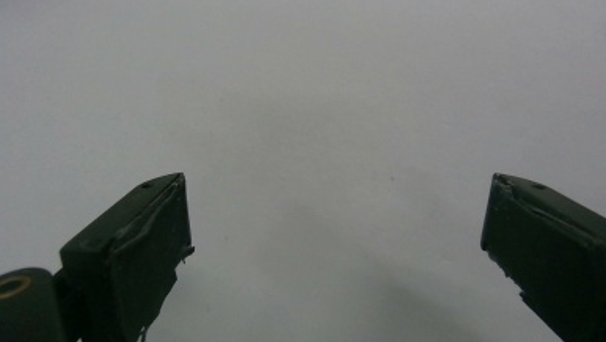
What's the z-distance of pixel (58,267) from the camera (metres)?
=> 0.130 m
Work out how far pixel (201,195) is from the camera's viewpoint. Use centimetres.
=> 14.6 cm
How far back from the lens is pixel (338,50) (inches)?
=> 7.5 in
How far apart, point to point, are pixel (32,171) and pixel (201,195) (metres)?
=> 0.076 m
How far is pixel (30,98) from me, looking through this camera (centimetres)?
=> 17.0 cm
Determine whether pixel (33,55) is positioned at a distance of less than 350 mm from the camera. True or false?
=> true
